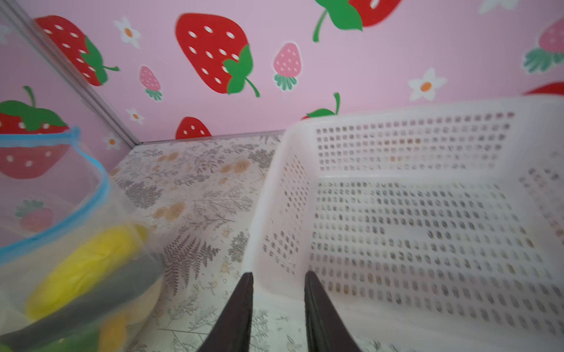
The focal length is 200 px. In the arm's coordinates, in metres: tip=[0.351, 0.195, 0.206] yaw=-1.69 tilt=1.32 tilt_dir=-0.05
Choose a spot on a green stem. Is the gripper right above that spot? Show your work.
Green stem: at (318, 27)
Going straight down, the gripper lands: below the picture
Offset right in the picture ≈ 0.088 m
Offset up in the picture ≈ 0.418 m
Picture right, in the arm's axes = (cos(yaw), sin(yaw)) = (cos(-1.69), sin(-1.69)) = (-0.119, -0.993)
Picture up, in the arm's axes = (-sin(yaw), cos(yaw)) = (0.993, -0.119)
Move = offset right * picture right + offset up * picture up = 0.088 * (-0.119, -0.993) + 0.418 * (0.993, -0.119) = (0.405, -0.137) m
New position = tip + move = (0.351, 0.195) + (0.405, -0.137) = (0.756, 0.058) m
Distance to move = sqrt(0.405^2 + (-0.137)^2) = 0.428 m
Lined up (within 0.02 m)? 0.428 >= 0.02, so no
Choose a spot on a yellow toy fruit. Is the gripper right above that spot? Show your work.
Yellow toy fruit: at (112, 247)
Going straight down, the gripper lands: below the picture
Offset right in the picture ≈ -0.211 m
Offset up in the picture ≈ 0.078 m
Picture right, in the arm's axes = (cos(yaw), sin(yaw)) = (cos(-1.69), sin(-1.69)) = (-0.119, -0.993)
Picture up, in the arm's axes = (-sin(yaw), cos(yaw)) = (0.993, -0.119)
Move = offset right * picture right + offset up * picture up = -0.211 * (-0.119, -0.993) + 0.078 * (0.993, -0.119) = (0.103, 0.200) m
New position = tip + move = (0.351, 0.195) + (0.103, 0.200) = (0.454, 0.395) m
Distance to move = sqrt(0.103^2 + 0.200^2) = 0.225 m
Lined up (within 0.02 m)? 0.225 >= 0.02, so no
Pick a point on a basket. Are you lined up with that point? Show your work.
Basket: at (412, 203)
Going straight down, the gripper lands: below the picture
Offset right in the picture ≈ 0.164 m
Offset up in the picture ≈ 0.156 m
Picture right, in the arm's axes = (cos(yaw), sin(yaw)) = (cos(-1.69), sin(-1.69)) = (-0.119, -0.993)
Picture up, in the arm's axes = (-sin(yaw), cos(yaw)) = (0.993, -0.119)
Move = offset right * picture right + offset up * picture up = 0.164 * (-0.119, -0.993) + 0.156 * (0.993, -0.119) = (0.135, -0.181) m
New position = tip + move = (0.351, 0.195) + (0.135, -0.181) = (0.486, 0.014) m
Distance to move = sqrt(0.135^2 + (-0.181)^2) = 0.226 m
Lined up (within 0.02 m)? 0.226 >= 0.02, so no
